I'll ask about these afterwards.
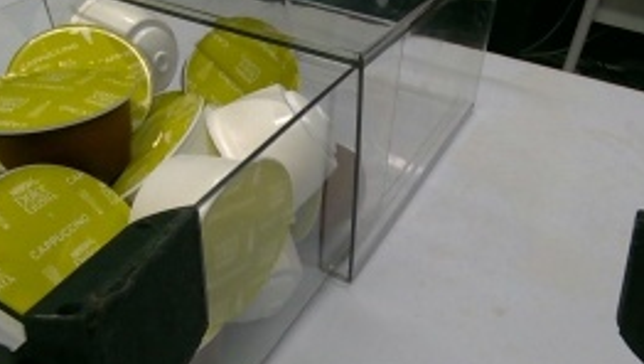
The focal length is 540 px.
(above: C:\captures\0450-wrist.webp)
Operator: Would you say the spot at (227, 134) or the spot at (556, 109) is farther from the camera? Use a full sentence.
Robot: Between the spot at (227, 134) and the spot at (556, 109), the greater distance from the camera belongs to the spot at (556, 109).
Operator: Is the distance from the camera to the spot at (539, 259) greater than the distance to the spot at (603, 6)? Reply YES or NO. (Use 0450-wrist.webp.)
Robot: NO
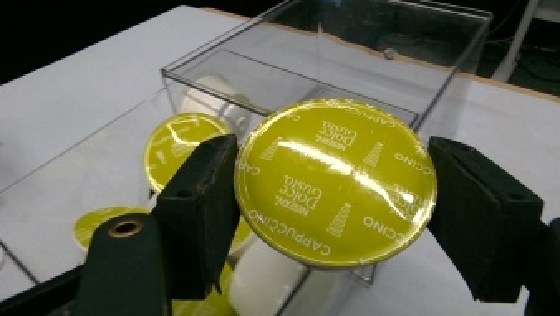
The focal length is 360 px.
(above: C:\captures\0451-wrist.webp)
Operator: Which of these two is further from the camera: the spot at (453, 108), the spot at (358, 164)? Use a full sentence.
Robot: Between the spot at (453, 108) and the spot at (358, 164), the greater distance from the camera belongs to the spot at (453, 108).
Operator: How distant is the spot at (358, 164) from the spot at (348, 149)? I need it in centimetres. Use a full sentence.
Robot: Going straight from the spot at (348, 149) to the spot at (358, 164) covers 0.5 cm.
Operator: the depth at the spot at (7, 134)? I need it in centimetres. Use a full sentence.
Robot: From the viewpoint of this photo, the spot at (7, 134) is 37.3 cm away.
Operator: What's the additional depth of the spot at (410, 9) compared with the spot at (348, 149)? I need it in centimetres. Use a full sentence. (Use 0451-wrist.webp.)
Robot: The depth gap between the spot at (348, 149) and the farther spot at (410, 9) is 19.7 cm.
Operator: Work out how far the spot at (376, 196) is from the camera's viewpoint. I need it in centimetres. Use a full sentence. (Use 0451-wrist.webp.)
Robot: The spot at (376, 196) is at a depth of 8.4 cm.
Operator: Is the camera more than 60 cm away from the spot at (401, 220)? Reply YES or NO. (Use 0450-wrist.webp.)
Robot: NO
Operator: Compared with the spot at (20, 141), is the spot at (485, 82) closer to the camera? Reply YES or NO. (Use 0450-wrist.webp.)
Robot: NO
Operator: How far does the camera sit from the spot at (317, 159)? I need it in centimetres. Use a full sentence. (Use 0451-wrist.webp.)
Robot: Looking through the camera, the spot at (317, 159) is about 8.9 cm away.
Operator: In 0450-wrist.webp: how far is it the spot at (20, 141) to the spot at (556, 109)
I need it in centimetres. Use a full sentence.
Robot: The spot at (20, 141) and the spot at (556, 109) sit about 33.6 cm from each other.
